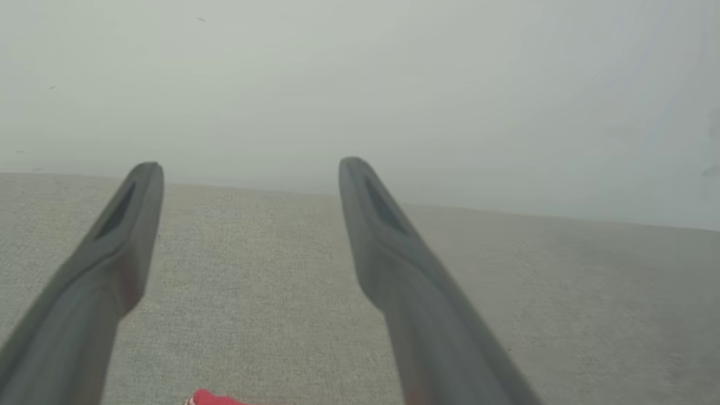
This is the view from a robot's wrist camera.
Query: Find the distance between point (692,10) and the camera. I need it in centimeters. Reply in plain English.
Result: Along the camera's viewing axis, point (692,10) is 68.2 cm out.
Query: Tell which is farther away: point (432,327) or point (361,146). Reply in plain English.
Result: Of point (432,327) and point (361,146), the camera is farther from point (361,146).
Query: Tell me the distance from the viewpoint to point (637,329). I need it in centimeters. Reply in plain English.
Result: The depth of point (637,329) is 42.4 cm.
